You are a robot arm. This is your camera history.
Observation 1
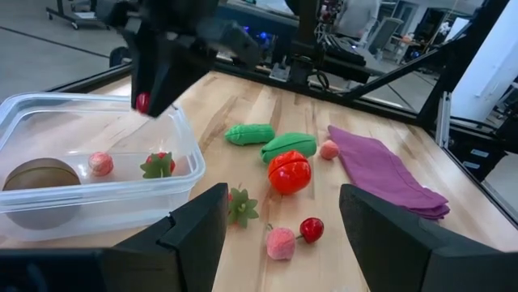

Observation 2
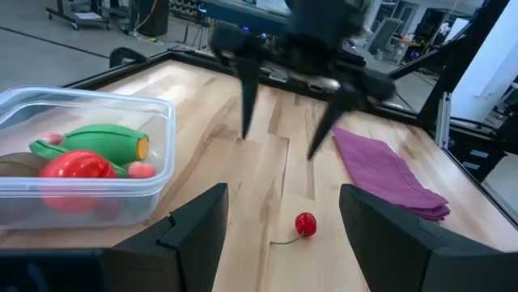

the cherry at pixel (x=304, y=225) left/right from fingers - right by 33 millimetres
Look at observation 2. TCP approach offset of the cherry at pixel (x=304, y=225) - 125 millimetres
